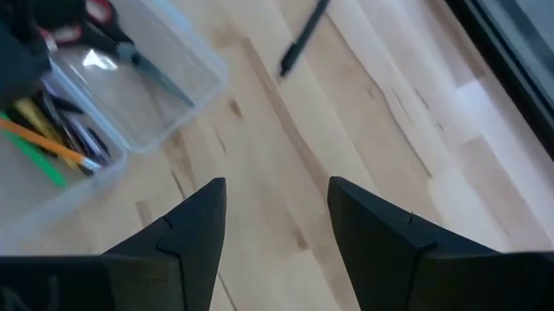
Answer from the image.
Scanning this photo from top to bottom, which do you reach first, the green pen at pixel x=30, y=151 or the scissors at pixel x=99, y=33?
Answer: The scissors.
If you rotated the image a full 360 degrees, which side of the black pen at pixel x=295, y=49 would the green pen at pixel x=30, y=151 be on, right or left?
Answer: Left.
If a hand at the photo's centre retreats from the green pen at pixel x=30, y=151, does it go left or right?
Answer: Right.
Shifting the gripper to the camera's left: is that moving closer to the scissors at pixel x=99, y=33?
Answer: Yes.
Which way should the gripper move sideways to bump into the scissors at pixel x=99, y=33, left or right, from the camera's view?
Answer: Left.
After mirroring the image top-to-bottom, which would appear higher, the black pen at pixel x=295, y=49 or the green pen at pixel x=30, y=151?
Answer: The green pen.
